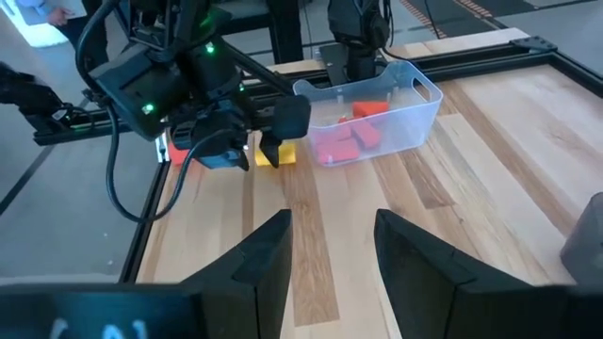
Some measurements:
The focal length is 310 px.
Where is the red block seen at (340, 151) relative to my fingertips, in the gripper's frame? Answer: Right 4.0 cm, then down 7.1 cm, then forward 32.3 cm.
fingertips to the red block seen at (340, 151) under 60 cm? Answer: Yes.
